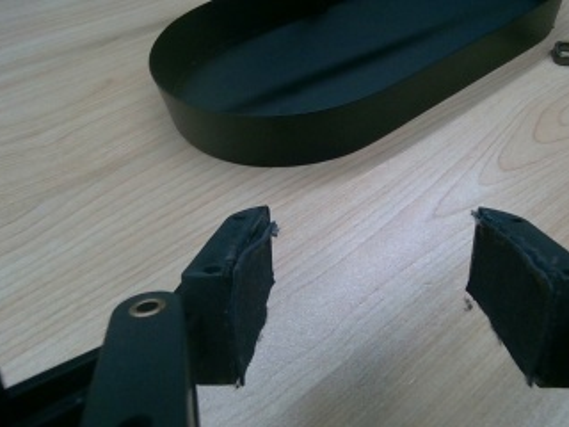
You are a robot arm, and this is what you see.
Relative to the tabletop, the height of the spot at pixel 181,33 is 1.0 in.
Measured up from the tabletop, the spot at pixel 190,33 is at 0.9 in.
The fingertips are 1.6 in off the tabletop.
